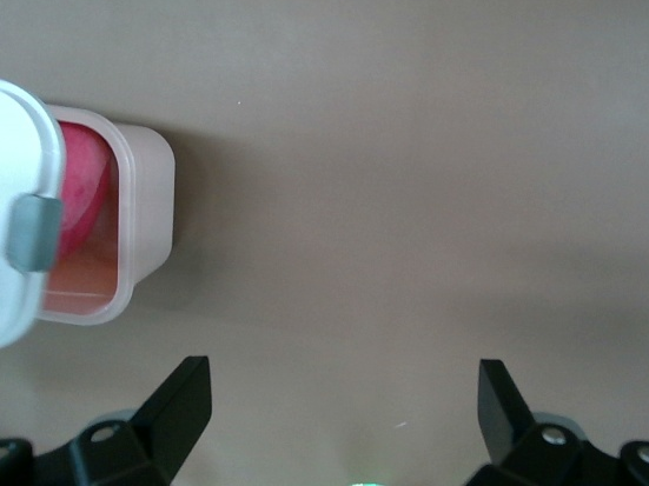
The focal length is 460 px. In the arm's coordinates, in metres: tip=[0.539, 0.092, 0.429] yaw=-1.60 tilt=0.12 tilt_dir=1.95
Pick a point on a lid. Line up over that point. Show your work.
Lid: pixel (32, 150)
Where the gripper would land: (404, 197)
Error right in the image ≈ -0.303 m
Error up in the image ≈ 0.075 m
Image right, in the arm's axes = (cos(yaw), sin(yaw)) = (cos(-1.60), sin(-1.60)) = (-0.029, -1.000)
Image up, in the arm's axes = (-sin(yaw), cos(yaw)) = (1.000, -0.029)
Move = error right · image right + error up · image up = -0.303 · (-0.029, -1.000) + 0.075 · (1.000, -0.029) = (0.084, 0.301) m
Goal = tip + move = (0.539, 0.092) + (0.084, 0.301) = (0.623, 0.393) m
Length of the move = √(0.084² + 0.301²) = 0.313 m
Already lined up (within 0.02 m)? 0.313 ≥ 0.02, so no
